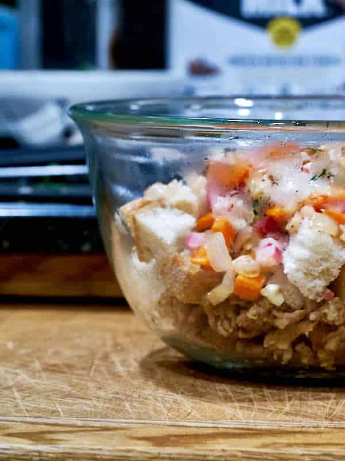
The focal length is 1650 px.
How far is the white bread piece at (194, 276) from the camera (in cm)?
64.9
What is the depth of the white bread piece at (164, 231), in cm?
65.5
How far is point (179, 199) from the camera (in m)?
0.657
